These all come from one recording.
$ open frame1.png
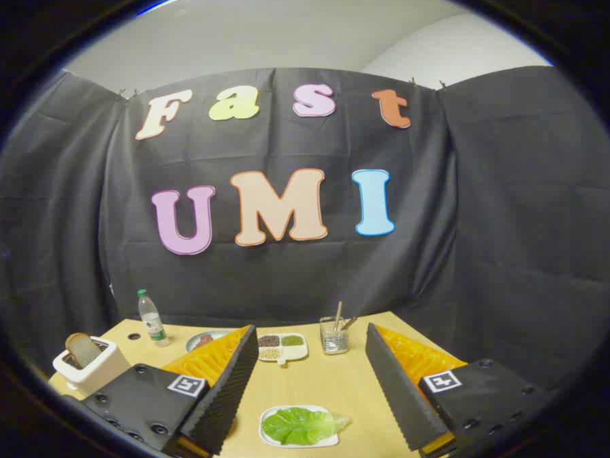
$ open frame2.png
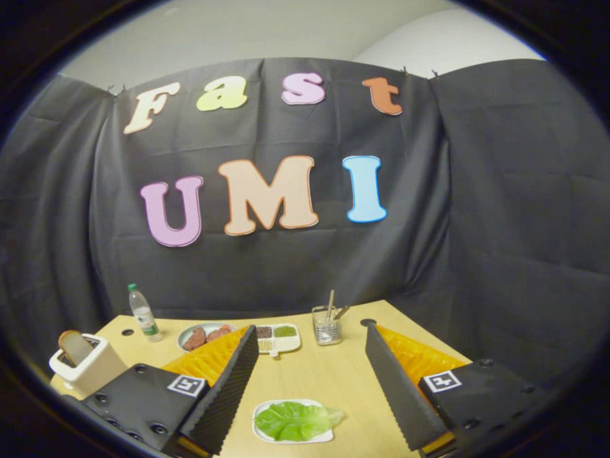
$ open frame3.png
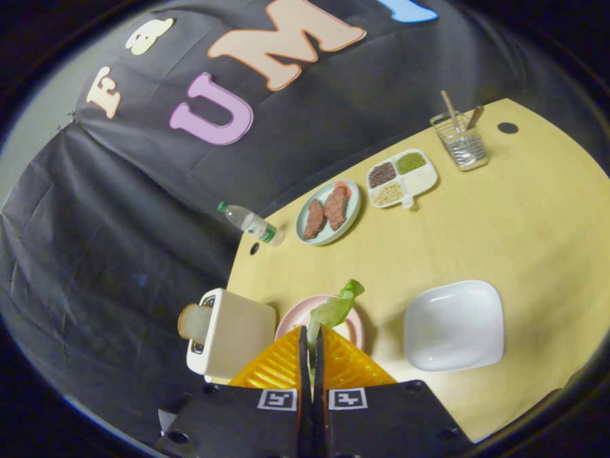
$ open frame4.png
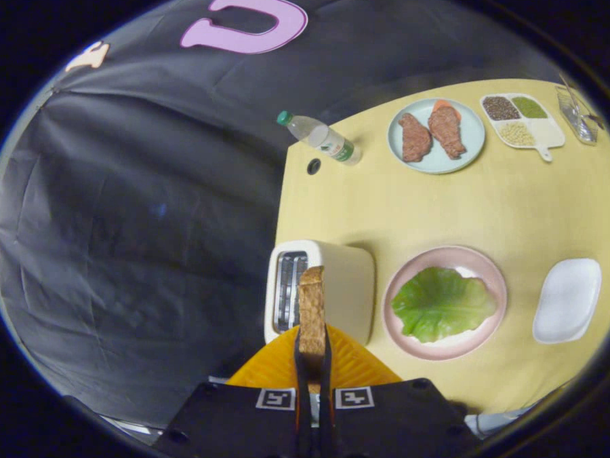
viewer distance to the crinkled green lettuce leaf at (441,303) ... 27.2 cm.
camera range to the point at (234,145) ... 77.5 cm.
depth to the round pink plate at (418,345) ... 28.1 cm.
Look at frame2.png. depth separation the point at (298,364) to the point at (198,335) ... 10.3 cm.
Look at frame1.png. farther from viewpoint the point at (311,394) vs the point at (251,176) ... The point at (251,176).
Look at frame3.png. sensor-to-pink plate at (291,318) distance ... 42.5 cm.
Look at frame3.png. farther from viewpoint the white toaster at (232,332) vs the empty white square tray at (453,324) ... The white toaster.
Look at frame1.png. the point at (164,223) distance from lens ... 84.9 cm.
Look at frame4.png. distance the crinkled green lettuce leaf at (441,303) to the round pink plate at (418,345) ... 9.3 cm.
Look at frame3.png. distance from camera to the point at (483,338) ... 17.8 cm.
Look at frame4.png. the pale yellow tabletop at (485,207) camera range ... 27.0 cm.
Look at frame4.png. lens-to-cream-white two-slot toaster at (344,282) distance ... 31.7 cm.
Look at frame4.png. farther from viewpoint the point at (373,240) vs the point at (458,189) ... The point at (373,240).
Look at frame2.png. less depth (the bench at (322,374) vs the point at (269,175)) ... The bench at (322,374).
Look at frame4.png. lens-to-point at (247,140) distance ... 82.2 cm.
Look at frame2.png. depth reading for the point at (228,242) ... 86.6 cm.
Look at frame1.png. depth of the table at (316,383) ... 42.2 cm.
